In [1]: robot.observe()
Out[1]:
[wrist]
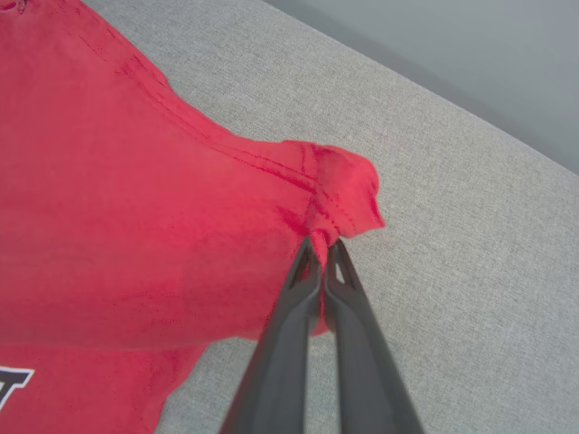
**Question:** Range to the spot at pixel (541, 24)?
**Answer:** 27 centimetres

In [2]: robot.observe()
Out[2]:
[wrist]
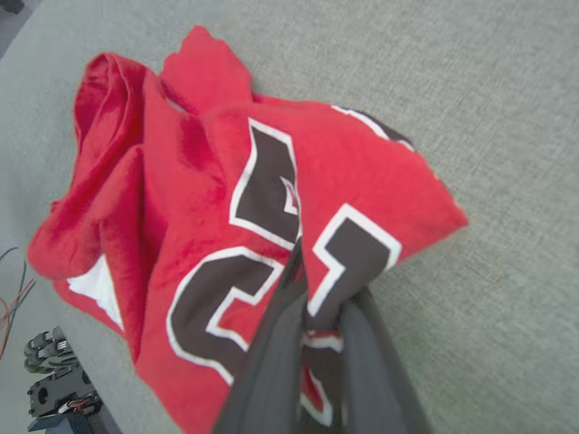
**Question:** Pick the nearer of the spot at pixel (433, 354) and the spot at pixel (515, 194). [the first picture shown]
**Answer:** The spot at pixel (433, 354)

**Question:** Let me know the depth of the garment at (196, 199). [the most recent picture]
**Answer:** 12 centimetres

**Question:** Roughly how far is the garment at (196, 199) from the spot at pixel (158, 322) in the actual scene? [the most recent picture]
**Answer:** 5 centimetres

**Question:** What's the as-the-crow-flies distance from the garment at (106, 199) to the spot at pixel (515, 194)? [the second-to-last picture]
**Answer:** 30 centimetres

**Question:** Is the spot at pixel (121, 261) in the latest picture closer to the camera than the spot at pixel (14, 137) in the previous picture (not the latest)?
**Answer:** Yes

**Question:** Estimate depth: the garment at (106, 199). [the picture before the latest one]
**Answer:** 19 centimetres

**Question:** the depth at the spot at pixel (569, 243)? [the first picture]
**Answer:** 22 centimetres

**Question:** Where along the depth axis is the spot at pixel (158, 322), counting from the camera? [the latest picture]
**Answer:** 12 centimetres

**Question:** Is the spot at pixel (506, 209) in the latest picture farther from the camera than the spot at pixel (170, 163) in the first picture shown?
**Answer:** No

